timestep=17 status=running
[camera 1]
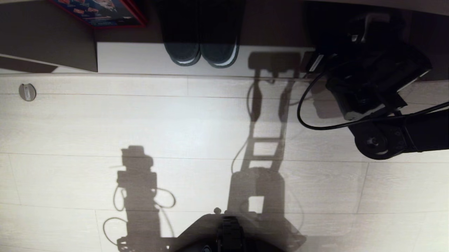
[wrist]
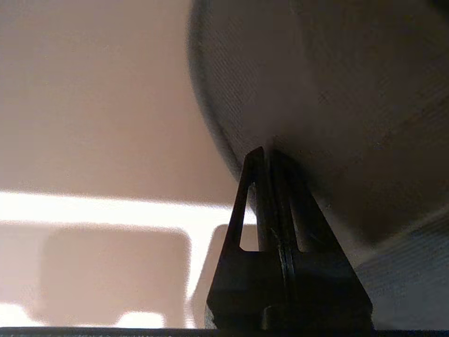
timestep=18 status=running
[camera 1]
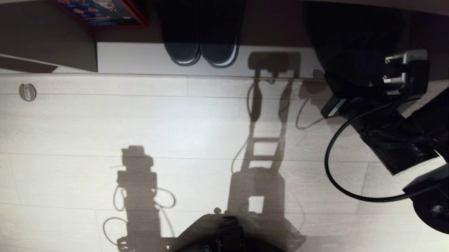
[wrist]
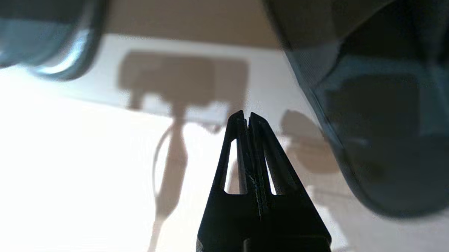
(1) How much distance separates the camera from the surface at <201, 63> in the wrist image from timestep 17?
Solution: About 0.145 metres.
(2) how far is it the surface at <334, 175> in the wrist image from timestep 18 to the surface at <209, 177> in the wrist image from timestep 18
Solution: About 0.136 metres.
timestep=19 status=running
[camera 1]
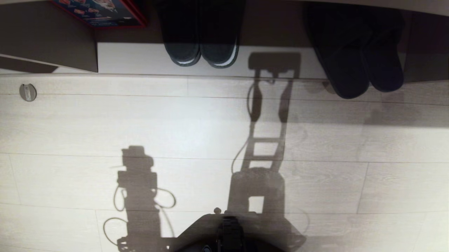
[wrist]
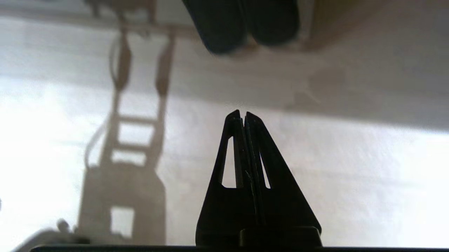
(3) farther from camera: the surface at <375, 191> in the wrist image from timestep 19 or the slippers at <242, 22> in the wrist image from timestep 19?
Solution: The surface at <375, 191> in the wrist image from timestep 19.
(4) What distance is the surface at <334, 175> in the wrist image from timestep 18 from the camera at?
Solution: About 0.250 metres.
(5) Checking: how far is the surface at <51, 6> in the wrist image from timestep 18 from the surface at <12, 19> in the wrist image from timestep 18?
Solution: About 0.043 metres.
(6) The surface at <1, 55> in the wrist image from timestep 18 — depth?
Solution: About 0.252 metres.
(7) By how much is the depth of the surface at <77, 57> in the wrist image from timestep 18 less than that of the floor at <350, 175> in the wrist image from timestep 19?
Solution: 0.233 metres.
